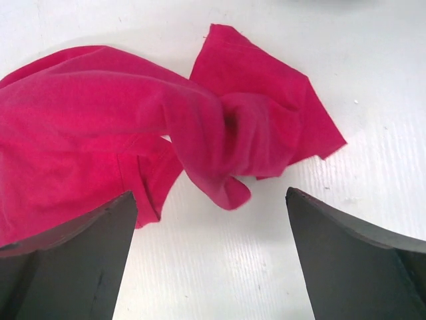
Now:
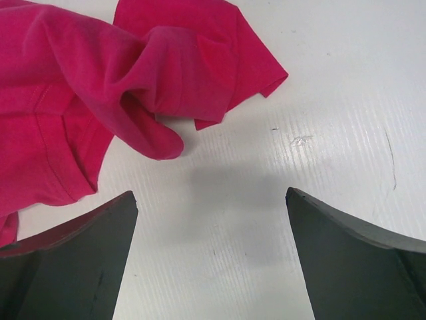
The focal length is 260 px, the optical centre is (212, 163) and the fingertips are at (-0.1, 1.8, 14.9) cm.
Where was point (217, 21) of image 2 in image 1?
[289, 91]
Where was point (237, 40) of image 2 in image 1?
[304, 108]
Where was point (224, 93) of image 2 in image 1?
[288, 153]
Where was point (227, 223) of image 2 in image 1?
[274, 264]
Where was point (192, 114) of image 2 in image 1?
[263, 173]
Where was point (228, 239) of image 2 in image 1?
[273, 277]
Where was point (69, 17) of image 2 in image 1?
[182, 99]
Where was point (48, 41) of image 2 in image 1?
[164, 119]
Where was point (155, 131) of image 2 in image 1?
[233, 187]
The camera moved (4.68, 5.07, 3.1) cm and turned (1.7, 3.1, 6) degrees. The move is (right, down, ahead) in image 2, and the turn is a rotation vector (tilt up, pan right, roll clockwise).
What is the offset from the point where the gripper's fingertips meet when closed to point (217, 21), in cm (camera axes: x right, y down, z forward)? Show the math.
Match in image 1: (289, 91)
Lens distortion: small
With the camera's turn undone = (289, 91) rotated by (-1.7, -3.1, -6) degrees = (266, 93)
Parallax in y = 93 - 21 = 72 px
Pixels from centre = 93 - 163 = -70 px
Depth = (focal length * move down - pixels from centre * move ahead) / parallax = (260 * 5.07 - (-70) * 3.1) / 72 = (1318.2 - (-217)) / 72 = 1535.2 / 72 = 21.3 cm
Right of the camera = (x - centre x) * depth / focal length = (217 - 212) * 21.3 / 260 = 0.4 cm
Down from the camera = (y - centre y) * depth / focal length = (21 - 163) * 21.3 / 260 = -11.6 cm
From the fingertips = (right, down, depth) - fingertips = (0.4, -11.6, 21.3) - (-0.1, 1.8, 14.9) = (0.5, -13.4, 6.4) cm
If I closed now, would that point be between the fingertips? no
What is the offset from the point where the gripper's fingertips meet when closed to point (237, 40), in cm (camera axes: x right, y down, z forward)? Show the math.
Match in image 1: (304, 108)
Lens distortion: small
With the camera's turn undone = (304, 108) rotated by (-1.7, -3.1, -6) degrees = (282, 108)
Parallax in y = 108 - 40 = 68 px
Pixels from centre = 108 - 163 = -55 px
Depth = (focal length * move down - pixels from centre * move ahead) / parallax = (260 * 5.07 - (-55) * 3.1) / 68 = (1318.2 - (-170.5)) / 68 = 1488.7 / 68 = 21.9 cm
Right of the camera = (x - centre x) * depth / focal length = (237 - 212) * 21.9 / 260 = 2.1 cm
Down from the camera = (y - centre y) * depth / focal length = (40 - 163) * 21.9 / 260 = -10.4 cm
From the fingertips = (right, down, depth) - fingertips = (2.1, -10.4, 21.9) - (-0.1, 1.8, 14.9) = (2.2, -12.2, 7.0) cm
If I closed now, would that point be between the fingertips? no
